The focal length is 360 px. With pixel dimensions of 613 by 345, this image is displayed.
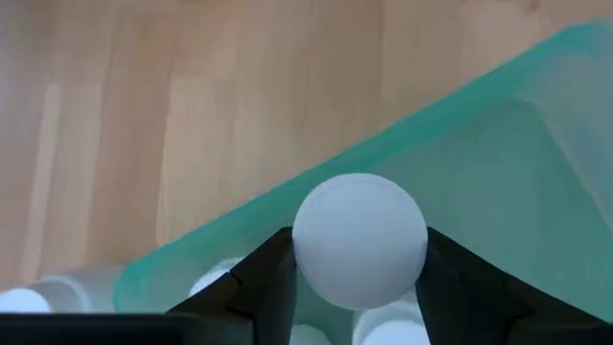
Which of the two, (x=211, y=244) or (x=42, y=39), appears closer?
(x=211, y=244)

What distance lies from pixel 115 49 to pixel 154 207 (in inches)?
4.50

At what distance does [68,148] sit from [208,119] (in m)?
0.100

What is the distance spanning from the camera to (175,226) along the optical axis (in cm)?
23.0

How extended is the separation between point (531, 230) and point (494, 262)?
1.13 inches

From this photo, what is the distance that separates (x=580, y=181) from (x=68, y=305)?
0.285 m

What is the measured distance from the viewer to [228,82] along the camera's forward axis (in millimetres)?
238

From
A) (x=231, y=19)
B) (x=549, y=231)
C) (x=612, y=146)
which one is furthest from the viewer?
(x=231, y=19)

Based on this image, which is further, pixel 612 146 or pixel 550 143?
pixel 550 143

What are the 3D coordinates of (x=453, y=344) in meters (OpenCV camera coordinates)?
(0.032, 0.037, 0.076)

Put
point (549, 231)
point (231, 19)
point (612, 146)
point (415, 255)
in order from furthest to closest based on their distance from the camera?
point (231, 19) → point (549, 231) → point (612, 146) → point (415, 255)

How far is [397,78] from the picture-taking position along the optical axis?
22.8cm

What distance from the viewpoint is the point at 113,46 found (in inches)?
9.85

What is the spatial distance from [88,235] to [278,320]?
20.6 cm

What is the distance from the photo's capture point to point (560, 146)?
0.211 metres

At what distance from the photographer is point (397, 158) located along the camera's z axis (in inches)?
8.69

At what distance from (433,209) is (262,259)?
15.9 centimetres

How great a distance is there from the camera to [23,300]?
6.35 inches

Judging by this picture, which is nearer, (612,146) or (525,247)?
(612,146)

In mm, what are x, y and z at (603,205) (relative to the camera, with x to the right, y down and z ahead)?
(170, 19, 201)

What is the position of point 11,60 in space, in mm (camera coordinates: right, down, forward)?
(-210, -80, 257)

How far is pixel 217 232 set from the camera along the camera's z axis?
0.226 m

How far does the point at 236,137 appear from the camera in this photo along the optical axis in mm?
233
